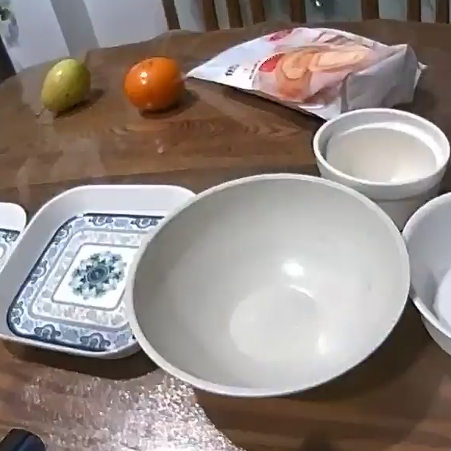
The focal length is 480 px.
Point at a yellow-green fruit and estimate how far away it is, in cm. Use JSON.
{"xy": [65, 85], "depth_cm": 48.4}
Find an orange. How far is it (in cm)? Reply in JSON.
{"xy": [152, 85], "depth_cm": 43.9}
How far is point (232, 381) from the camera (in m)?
0.244
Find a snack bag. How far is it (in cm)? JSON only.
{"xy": [321, 71], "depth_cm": 36.5}
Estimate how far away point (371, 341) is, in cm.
21.8
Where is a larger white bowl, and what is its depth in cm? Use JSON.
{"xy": [269, 285], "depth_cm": 29.0}
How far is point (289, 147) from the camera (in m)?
0.393
